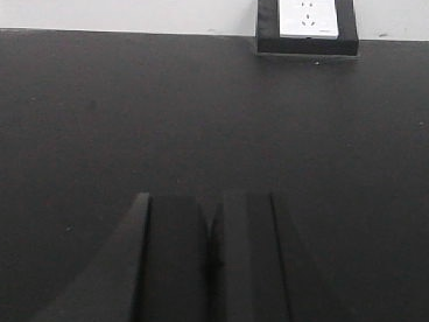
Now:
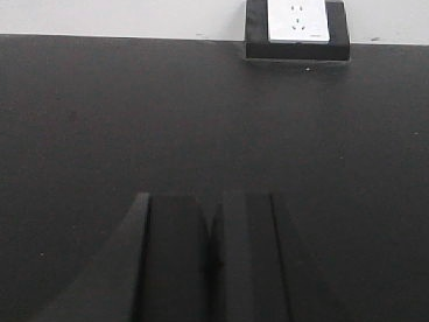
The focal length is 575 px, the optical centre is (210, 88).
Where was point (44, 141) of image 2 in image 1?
[66, 130]
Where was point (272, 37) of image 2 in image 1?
[282, 33]
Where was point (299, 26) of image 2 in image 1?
[308, 21]
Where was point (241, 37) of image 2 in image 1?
[253, 33]
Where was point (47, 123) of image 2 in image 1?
[67, 113]
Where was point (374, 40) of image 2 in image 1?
[382, 36]
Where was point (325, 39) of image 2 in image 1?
[335, 34]
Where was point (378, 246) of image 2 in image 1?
[380, 229]
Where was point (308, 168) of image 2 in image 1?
[315, 157]
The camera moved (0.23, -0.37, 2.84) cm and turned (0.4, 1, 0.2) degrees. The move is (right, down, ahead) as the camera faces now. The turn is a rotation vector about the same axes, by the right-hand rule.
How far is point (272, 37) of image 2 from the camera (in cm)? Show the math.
Same point in image 1: (282, 33)
Lens distortion: small
Without the rotation = (282, 33) rotated by (-0.4, -1, -0.2) degrees = (272, 37)
Disparity in x = 272 - 272 = 0 px, too small to triangulate
Depth by eye: about 79.9 cm
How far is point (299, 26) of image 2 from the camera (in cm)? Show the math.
Same point in image 1: (308, 21)
Lens distortion: small
Without the rotation = (308, 21) rotated by (-0.4, -1, -0.2) degrees = (297, 25)
Disparity in x = 297 - 299 = -2 px, too small to triangulate
Depth by eye: about 81.2 cm
